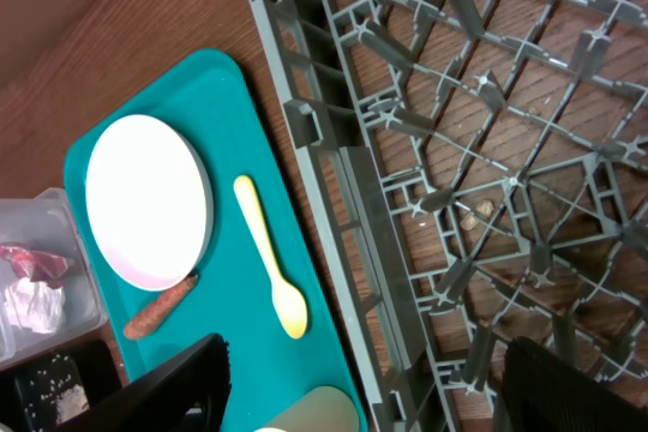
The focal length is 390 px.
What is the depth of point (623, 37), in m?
0.243
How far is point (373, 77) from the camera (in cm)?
31.0
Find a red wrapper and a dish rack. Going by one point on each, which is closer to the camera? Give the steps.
Red wrapper: pixel (39, 265), depth ≈ 44.7 cm
Dish rack: pixel (564, 250), depth ≈ 26.1 cm
Comparison: 26.1 < 44.7
Closer to the camera: dish rack
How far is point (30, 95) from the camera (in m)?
0.505
